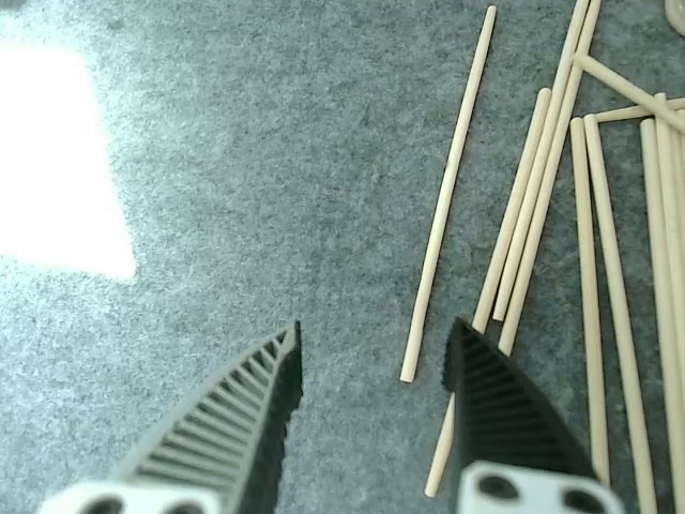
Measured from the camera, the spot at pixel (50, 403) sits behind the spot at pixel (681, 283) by 1.4 in.
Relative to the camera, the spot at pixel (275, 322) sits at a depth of 9.1 in.
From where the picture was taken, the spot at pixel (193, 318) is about 9.4 in away.
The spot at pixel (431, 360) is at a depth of 8.5 in.
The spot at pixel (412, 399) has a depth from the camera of 8.4 in.
